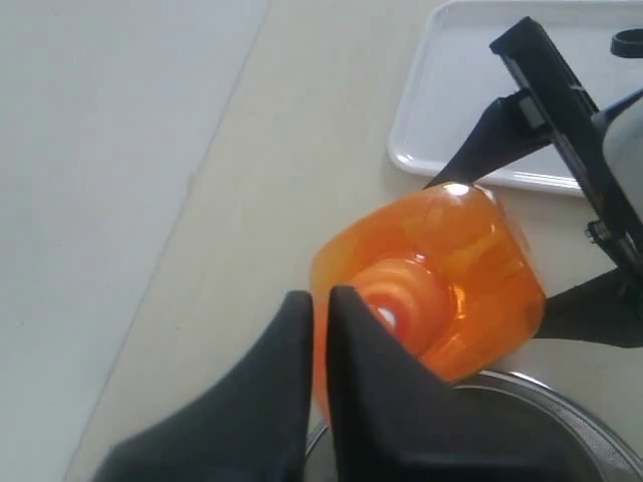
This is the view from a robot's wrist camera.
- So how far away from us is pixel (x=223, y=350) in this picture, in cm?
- 41.0 cm
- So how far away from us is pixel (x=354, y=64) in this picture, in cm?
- 47.2 cm
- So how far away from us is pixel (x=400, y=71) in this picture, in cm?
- 45.1 cm
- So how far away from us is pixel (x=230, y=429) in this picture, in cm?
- 6.1 cm
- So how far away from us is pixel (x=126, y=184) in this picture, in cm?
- 41.7 cm
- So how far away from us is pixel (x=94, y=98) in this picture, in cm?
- 38.0 cm
